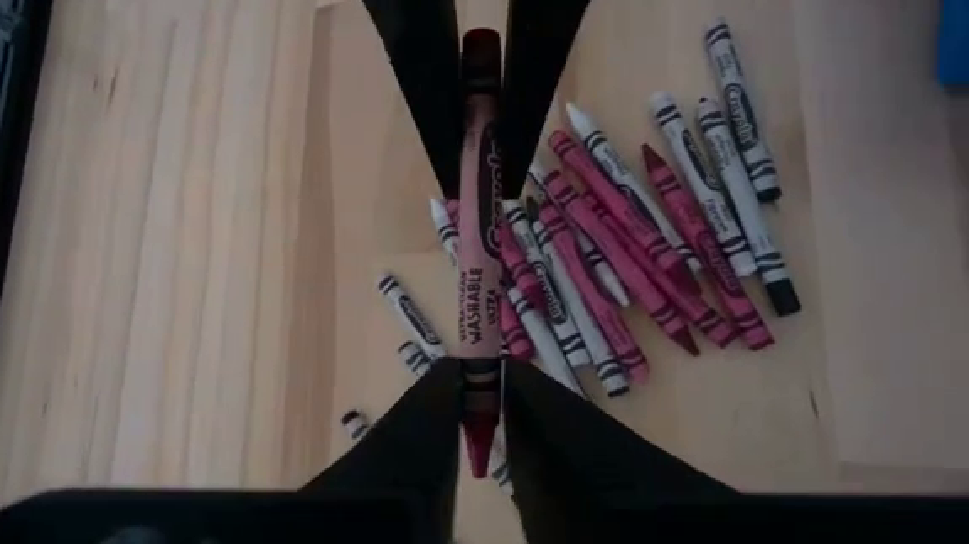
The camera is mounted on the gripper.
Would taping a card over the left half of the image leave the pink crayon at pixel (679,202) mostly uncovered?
Yes.
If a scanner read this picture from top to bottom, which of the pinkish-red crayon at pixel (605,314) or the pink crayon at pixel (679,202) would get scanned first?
The pink crayon.
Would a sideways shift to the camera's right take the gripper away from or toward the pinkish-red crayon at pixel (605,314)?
Toward.
